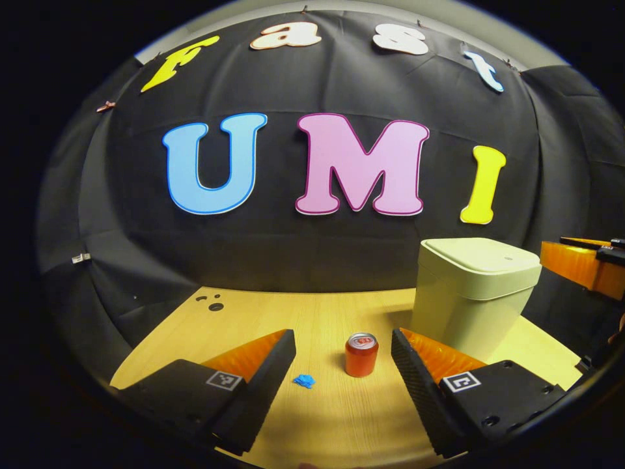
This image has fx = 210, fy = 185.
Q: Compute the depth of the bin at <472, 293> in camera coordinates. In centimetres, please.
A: 20.3 cm
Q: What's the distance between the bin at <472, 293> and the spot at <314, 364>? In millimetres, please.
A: 364 mm
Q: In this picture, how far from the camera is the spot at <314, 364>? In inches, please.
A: 14.9 in
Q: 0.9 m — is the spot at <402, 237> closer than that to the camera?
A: yes
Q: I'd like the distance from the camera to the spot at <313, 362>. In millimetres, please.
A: 386 mm
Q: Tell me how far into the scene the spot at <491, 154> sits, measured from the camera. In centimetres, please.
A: 46.2 cm
